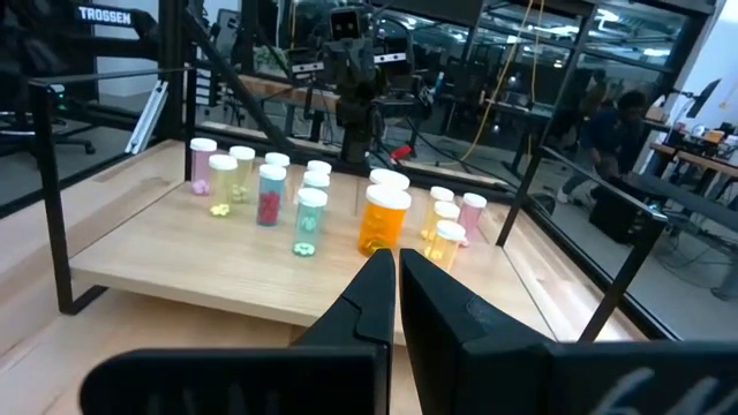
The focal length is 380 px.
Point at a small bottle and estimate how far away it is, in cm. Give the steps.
Location: (224, 165)
Edges: (223, 155), (223, 216)
Apparent span = 216 - 155 = 61 px
Actual span ~ 6.4 cm
Distance from the camera = focal length * actual span / apparent span = 380 * 6.4 / 61 = 39.9 cm
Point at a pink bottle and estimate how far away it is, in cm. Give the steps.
Location: (203, 145)
Edges: (202, 138), (202, 195)
Apparent span = 195 - 138 = 57 px
Actual span ~ 6.5 cm
Distance from the camera = focal length * actual span / apparent span = 380 * 6.5 / 57 = 43.3 cm
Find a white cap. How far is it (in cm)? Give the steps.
Location: (390, 197)
Edges: (367, 191), (410, 203)
Apparent span = sqrt((410 - 367)**2 + (203 - 191)**2) = 45 px
Actual span ~ 4.5 cm
Distance from the camera = focal length * actual span / apparent span = 380 * 4.5 / 45 = 38.0 cm
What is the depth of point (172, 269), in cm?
29.2
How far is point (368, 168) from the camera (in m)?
0.725
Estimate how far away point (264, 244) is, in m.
0.348
